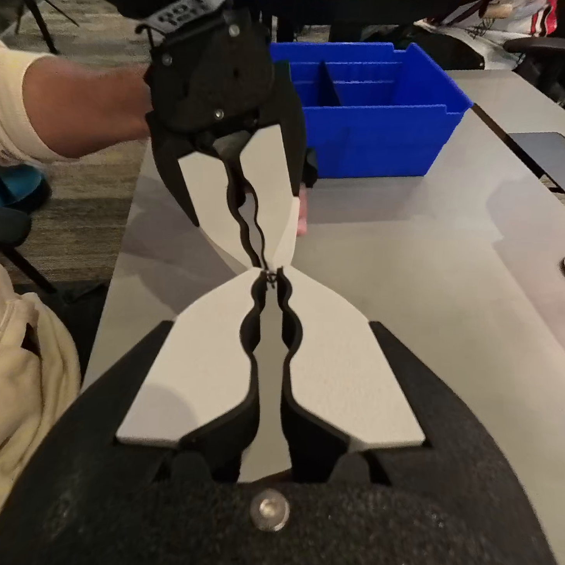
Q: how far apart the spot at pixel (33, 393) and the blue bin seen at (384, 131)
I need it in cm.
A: 53.1 centimeters
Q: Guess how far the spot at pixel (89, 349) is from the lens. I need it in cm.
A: 43.7 centimeters
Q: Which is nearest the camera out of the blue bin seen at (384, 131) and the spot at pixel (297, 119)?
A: the spot at pixel (297, 119)
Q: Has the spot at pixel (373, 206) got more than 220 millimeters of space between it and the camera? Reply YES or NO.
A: YES
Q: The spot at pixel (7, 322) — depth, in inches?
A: 14.0 inches
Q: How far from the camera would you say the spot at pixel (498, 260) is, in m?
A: 0.373 meters
